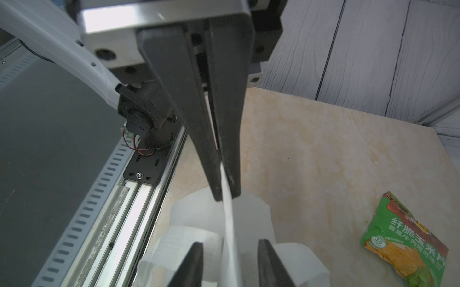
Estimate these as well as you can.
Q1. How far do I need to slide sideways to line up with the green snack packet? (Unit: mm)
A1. Right: 301 millimeters.

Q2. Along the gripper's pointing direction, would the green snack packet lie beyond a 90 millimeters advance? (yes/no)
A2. Yes.

